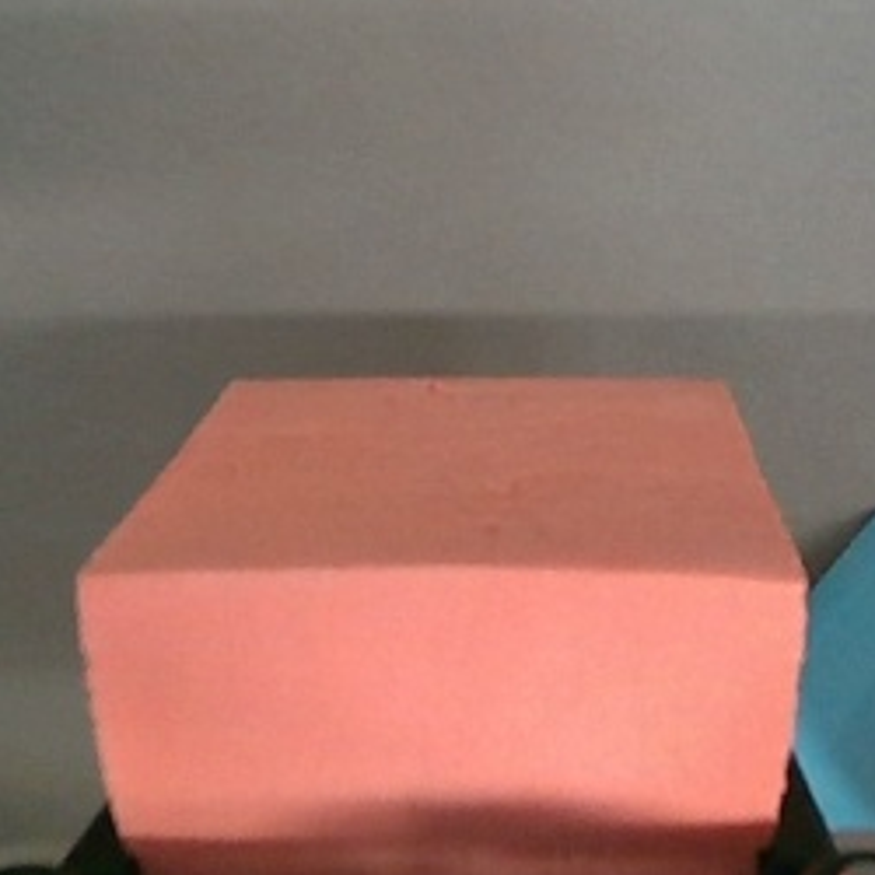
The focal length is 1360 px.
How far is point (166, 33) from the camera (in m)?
0.213
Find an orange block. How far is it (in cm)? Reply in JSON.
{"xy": [442, 652], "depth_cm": 11.0}
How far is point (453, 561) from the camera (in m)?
0.110
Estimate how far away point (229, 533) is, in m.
0.117
